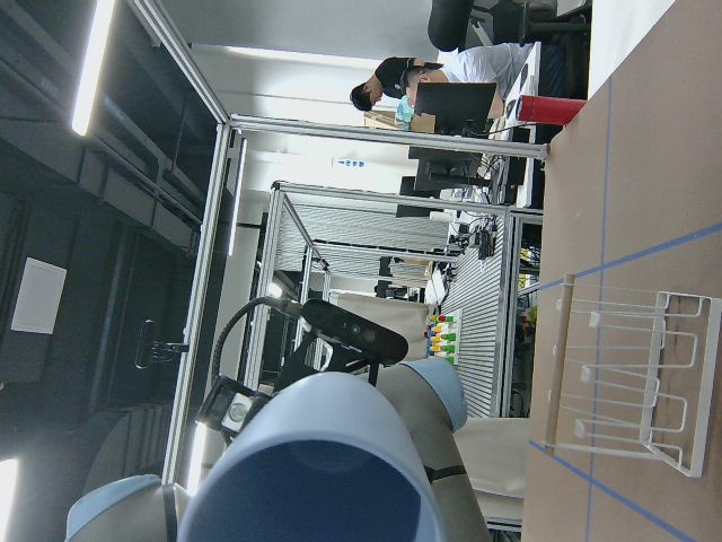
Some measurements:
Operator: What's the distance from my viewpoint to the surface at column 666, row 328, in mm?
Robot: 732 mm
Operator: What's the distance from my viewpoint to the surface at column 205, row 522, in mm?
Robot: 191 mm
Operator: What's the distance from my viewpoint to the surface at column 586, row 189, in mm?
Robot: 1052 mm
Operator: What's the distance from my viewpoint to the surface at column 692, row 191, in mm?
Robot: 705 mm
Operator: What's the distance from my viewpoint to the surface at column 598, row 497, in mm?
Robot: 856 mm
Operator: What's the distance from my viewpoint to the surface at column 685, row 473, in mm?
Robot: 616 mm
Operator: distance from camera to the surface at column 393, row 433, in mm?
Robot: 194 mm
